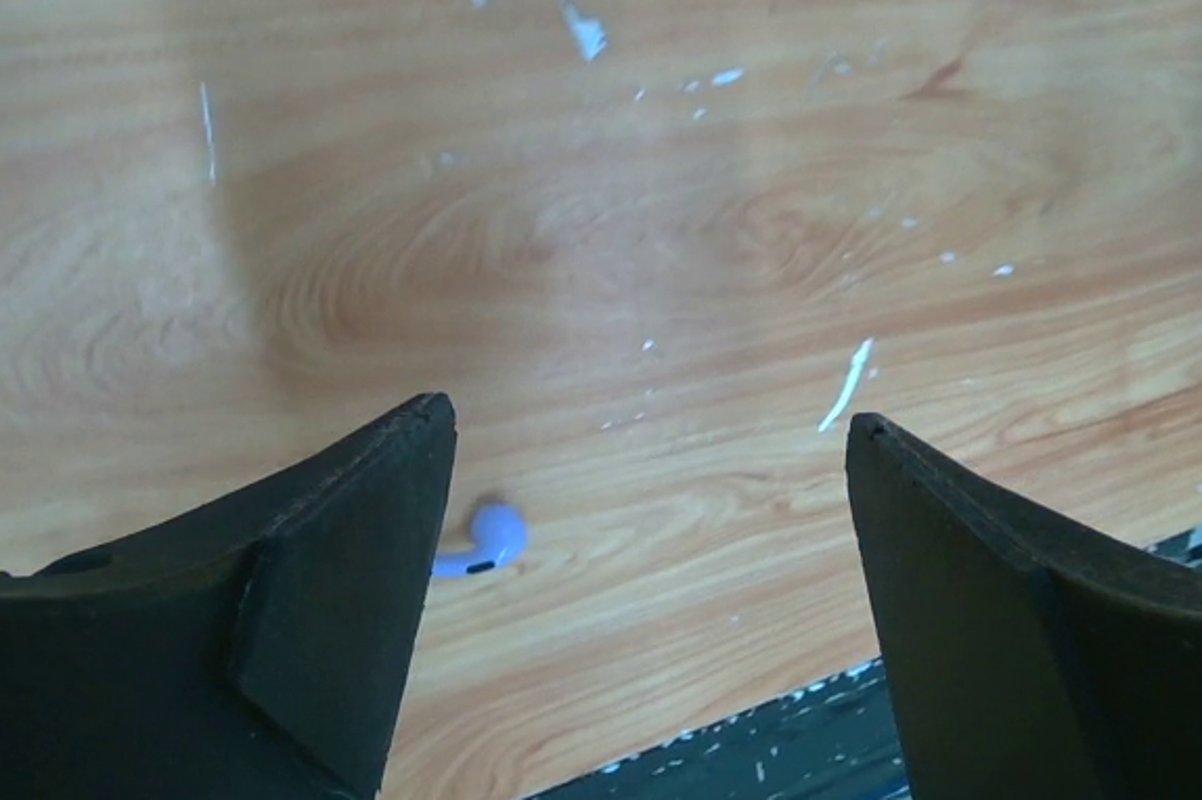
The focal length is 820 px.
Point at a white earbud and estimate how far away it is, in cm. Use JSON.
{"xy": [497, 524], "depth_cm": 22.6}
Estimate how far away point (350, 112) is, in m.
0.20
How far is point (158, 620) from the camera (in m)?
0.06
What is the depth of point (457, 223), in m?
0.21
